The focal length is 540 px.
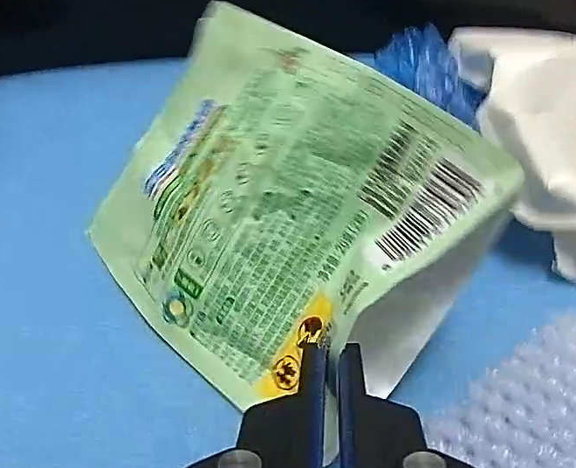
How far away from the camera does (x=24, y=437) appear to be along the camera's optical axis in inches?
5.33

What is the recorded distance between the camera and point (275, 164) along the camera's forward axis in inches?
5.16

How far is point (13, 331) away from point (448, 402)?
0.14 meters

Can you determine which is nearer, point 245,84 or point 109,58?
point 245,84

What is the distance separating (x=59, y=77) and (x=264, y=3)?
0.376 ft

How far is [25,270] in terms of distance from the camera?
17.5 centimetres

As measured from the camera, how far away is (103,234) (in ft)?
0.59

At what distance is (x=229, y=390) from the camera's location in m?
0.14

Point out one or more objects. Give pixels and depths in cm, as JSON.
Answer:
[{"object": "green snack pouch", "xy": [281, 180], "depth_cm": 13.0}]

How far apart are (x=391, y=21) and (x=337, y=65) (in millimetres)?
139

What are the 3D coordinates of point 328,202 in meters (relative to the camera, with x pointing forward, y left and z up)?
(0.123, -0.009, 0.007)

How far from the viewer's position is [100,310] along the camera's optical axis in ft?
0.54

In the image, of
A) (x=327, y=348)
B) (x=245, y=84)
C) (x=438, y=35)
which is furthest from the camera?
(x=438, y=35)

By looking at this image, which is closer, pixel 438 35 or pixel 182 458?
pixel 182 458

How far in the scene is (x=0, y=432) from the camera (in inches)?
5.34

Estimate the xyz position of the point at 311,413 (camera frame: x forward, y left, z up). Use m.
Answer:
(0.094, -0.004, -0.032)

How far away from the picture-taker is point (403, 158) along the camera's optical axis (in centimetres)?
11.7

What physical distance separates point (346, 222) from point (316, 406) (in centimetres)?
4.3
